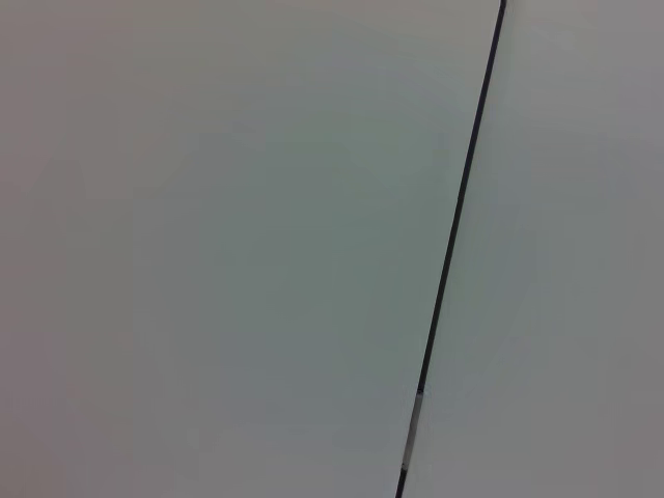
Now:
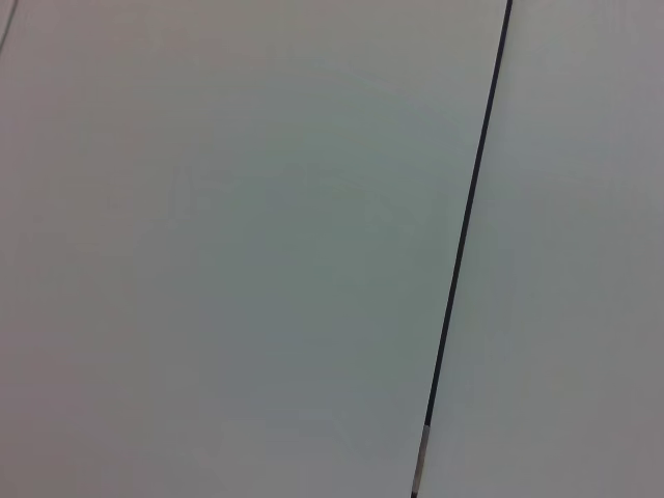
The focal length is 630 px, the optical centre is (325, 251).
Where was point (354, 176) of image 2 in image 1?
[340, 114]
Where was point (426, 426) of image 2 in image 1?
[420, 394]
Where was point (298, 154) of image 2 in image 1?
[276, 86]
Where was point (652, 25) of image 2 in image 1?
out of view
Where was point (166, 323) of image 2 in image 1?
[123, 277]
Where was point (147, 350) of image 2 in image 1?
[101, 307]
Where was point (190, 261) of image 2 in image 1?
[151, 208]
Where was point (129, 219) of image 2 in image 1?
[80, 158]
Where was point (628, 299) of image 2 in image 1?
[646, 256]
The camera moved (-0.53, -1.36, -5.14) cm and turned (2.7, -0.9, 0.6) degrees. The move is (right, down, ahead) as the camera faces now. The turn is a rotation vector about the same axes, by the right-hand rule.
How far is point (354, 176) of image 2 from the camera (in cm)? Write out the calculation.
Same point in image 1: (340, 114)
Lens distortion: small
With the camera's turn undone = (340, 114) rotated by (-2.7, 0.9, -0.6) degrees = (348, 145)
Shift in y = 145 − 176 = -31 px
Pixels from centre = 145 − 251 = -106 px
Depth = (focal length × move down − pixels from centre × move ahead) ÷ shift = (630 × (-1.36) − (-106) × (-5.14)) ÷ (-31) = (-856.8 − 544.84) ÷ (-31) = -1401.64 ÷ (-31) = 45.2 cm
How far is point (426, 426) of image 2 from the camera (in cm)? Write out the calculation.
Same point in image 1: (420, 394)
Lens distortion: small
With the camera's turn undone = (420, 394) rotated by (-2.7, 0.9, -0.6) degrees = (433, 425)
Shift in x = 433 − 426 = 7 px, too small to triangulate
Depth ≈ 41.8 cm
